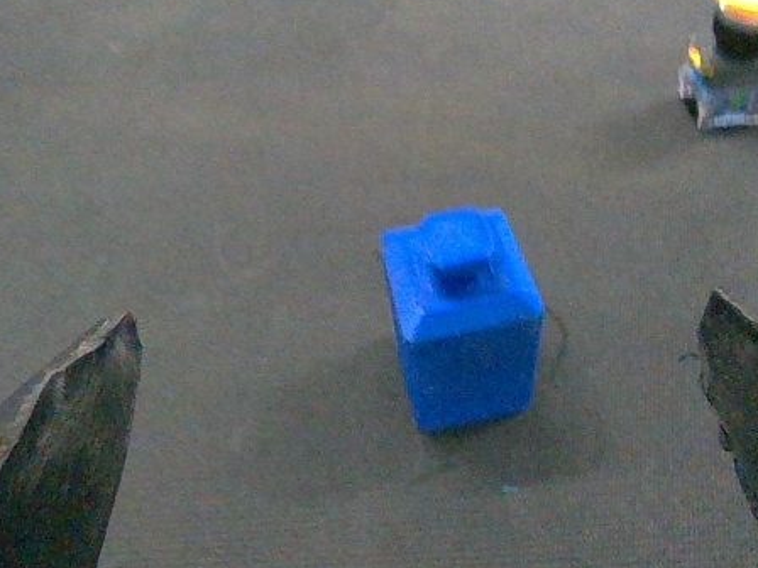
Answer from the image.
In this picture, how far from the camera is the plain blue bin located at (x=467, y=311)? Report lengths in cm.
21.1 cm
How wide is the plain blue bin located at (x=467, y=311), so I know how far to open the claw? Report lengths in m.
0.046 m
